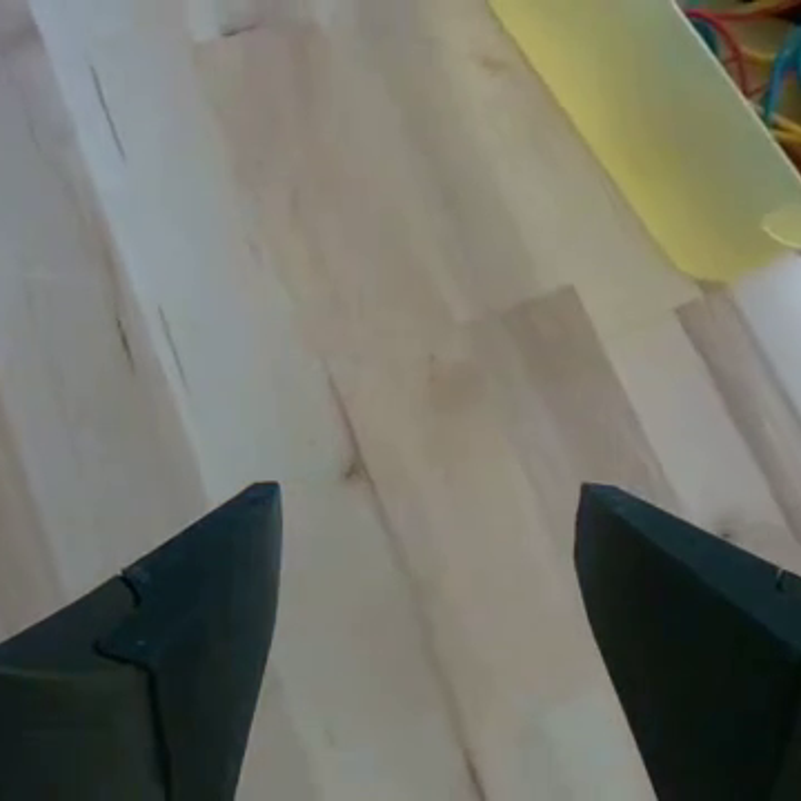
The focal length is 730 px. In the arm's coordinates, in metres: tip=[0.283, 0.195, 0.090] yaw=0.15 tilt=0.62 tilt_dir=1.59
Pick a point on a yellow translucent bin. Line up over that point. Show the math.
Yellow translucent bin: pixel (726, 203)
Spot straight below the gripper: (378, 554)
Error right in the image ≈ 0.099 m
Error up in the image ≈ 0.100 m
Image right, in the arm's axes = (cos(yaw), sin(yaw)) = (cos(0.15), sin(0.15)) = (0.989, 0.149)
Image up, in the arm's axes = (-sin(yaw), cos(yaw)) = (-0.149, 0.989)
Move = error right × image right + error up × image up = 0.099 × (0.989, 0.149) + 0.100 × (-0.149, 0.989) = (0.083, 0.114) m
Target = tip + move = (0.283, 0.195) + (0.083, 0.114) = (0.366, 0.309) m
Distance to move = √(0.083² + 0.114²) = 0.141 m
Lined up before the move (within 0.02 m)? 0.141 ≥ 0.02, so no
